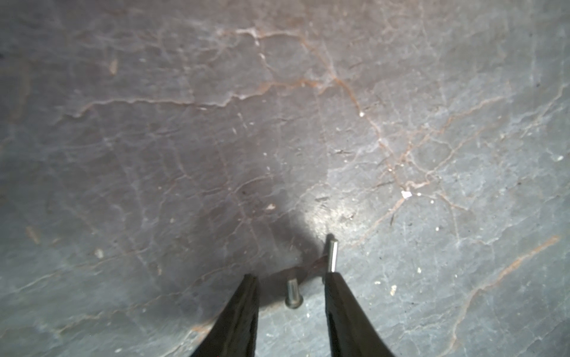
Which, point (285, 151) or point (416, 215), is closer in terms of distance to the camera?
point (285, 151)

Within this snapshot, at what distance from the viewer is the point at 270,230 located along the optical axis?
9.3cm

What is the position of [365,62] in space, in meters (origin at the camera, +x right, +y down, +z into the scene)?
(0.034, -0.045, 0.086)

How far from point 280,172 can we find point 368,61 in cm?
5.9

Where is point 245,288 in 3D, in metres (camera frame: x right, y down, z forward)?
(-0.017, 0.044, 0.081)

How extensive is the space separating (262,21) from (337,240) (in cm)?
9.6

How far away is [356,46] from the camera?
0.275ft

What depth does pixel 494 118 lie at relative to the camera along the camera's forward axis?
107mm

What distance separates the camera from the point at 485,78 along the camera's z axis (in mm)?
100

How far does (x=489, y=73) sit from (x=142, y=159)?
0.541 ft

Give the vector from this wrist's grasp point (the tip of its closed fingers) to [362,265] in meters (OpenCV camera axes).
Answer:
(0.041, -0.004, 0.013)

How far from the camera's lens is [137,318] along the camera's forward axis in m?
0.088

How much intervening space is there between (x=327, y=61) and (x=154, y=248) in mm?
103

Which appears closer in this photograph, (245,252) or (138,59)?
(138,59)

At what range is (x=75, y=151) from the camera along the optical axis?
71mm

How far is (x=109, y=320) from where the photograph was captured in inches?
3.37

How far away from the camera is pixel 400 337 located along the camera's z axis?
12.6 centimetres

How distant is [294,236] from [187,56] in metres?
0.082

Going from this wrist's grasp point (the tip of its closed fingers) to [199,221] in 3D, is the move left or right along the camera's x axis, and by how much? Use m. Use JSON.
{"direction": "left", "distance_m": 0.037}

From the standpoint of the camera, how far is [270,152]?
3.36 inches

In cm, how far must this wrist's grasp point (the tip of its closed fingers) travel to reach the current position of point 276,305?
1.5

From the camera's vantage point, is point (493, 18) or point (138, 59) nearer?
point (138, 59)

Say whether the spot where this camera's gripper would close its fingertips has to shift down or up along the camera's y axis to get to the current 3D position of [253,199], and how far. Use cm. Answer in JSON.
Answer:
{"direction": "up", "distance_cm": 4.0}

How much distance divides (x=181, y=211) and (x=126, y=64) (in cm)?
5.3

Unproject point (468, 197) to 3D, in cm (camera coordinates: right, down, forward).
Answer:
(10.4, 1.3, 11.4)
